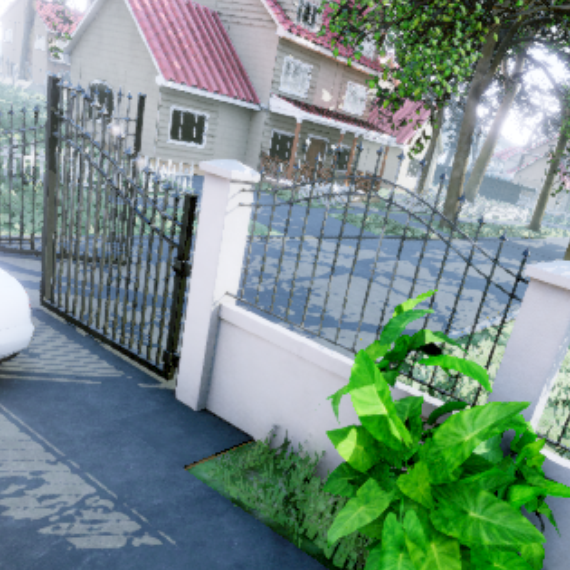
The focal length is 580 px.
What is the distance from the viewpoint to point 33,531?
4134 millimetres

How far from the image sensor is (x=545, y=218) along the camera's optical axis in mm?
61330

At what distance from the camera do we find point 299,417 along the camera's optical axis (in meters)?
5.53

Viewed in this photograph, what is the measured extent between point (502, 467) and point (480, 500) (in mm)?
1055

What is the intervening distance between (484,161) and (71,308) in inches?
1813

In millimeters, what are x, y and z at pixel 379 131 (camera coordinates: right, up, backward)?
(5011, 7721, -31082)

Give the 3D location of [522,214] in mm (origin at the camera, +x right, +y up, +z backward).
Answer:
(19616, 5632, -47307)

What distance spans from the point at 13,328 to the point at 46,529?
92.8 inches

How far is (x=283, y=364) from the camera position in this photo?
561cm

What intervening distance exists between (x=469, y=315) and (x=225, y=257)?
28.5 feet

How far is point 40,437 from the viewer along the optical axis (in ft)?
17.4

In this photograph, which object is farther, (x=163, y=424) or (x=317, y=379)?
(x=163, y=424)

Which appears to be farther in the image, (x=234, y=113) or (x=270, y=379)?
(x=234, y=113)

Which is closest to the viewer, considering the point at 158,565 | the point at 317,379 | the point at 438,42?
the point at 158,565

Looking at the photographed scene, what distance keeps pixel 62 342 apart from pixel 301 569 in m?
4.53

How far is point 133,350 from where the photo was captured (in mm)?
7181

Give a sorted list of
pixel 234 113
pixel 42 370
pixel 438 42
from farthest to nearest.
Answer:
pixel 234 113 → pixel 438 42 → pixel 42 370

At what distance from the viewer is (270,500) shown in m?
4.91

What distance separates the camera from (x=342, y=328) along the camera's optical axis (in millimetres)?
10225

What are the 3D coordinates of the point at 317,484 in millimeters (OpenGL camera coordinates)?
(294, -1762, -4899)

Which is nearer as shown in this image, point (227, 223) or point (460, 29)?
point (227, 223)

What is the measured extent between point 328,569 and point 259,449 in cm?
181

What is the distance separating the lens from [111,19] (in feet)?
83.8
